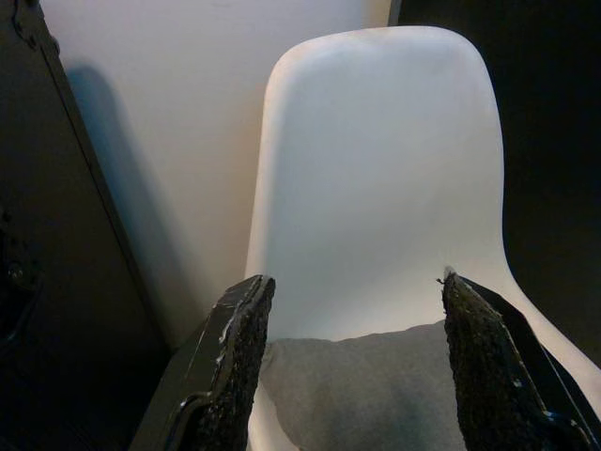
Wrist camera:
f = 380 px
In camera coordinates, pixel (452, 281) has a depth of 10.8 centimeters.
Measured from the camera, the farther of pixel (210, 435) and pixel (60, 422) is pixel (60, 422).
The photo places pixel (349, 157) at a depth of 37.5 centimeters.
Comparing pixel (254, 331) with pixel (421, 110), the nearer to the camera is pixel (254, 331).
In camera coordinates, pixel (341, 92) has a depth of 34.1 centimeters.
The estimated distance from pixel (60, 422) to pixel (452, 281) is 39.2 centimeters.
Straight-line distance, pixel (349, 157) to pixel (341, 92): 6.3 centimeters.
